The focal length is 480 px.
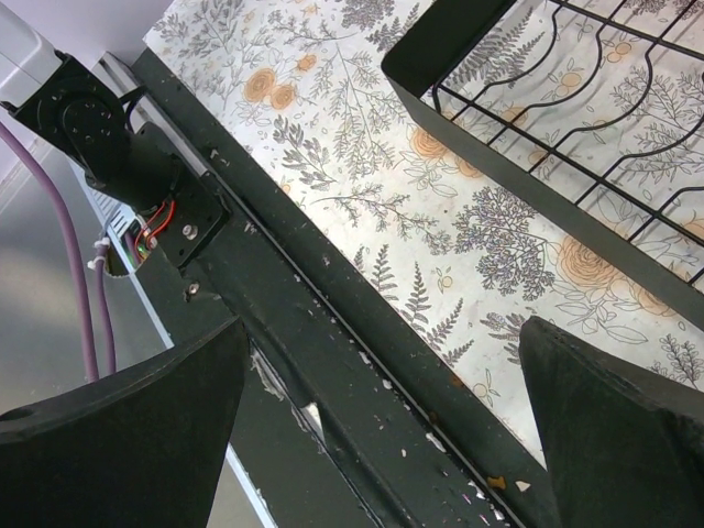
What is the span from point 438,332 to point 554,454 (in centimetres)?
18.8

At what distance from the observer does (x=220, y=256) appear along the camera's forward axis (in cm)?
42.6

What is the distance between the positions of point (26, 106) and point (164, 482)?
1.201 ft

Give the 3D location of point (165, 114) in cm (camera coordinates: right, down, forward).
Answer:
(-21.0, -16.9, 55.5)

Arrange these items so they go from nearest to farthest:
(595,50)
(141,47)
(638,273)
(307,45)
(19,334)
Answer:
(638,273) < (595,50) < (307,45) < (19,334) < (141,47)

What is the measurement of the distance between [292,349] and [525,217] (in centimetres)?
18.9

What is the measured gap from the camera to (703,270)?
21.9 centimetres

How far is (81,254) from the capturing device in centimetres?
53.4

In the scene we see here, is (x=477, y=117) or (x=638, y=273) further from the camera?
(x=477, y=117)

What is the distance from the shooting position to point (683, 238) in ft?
0.817

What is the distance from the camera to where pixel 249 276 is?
40.1cm

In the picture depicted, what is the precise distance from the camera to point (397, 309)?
0.324 metres

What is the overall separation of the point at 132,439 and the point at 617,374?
92 millimetres

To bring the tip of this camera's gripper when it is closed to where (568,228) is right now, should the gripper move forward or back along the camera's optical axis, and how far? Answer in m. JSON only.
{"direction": "forward", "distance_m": 0.115}

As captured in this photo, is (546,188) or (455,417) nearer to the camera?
(546,188)

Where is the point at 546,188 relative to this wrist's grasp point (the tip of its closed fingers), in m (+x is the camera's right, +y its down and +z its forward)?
(0.086, -0.057, 0.080)

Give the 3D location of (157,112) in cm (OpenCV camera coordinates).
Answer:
(-22.0, -17.2, 55.8)

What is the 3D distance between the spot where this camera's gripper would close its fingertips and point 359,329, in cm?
19.4

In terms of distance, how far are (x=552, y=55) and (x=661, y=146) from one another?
0.344 ft

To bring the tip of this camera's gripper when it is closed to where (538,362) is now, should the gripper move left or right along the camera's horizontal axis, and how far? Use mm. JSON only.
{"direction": "right", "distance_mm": 42}

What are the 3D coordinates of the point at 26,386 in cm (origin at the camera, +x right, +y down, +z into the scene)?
(-33.5, 12.7, 50.9)

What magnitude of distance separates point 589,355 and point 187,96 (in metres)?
0.542

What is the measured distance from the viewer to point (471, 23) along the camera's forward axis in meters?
0.323

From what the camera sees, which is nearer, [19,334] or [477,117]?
[477,117]

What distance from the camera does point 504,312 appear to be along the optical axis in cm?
28.6

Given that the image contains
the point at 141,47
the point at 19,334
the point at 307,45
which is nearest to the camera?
the point at 307,45

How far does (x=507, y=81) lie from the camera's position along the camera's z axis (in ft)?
1.109
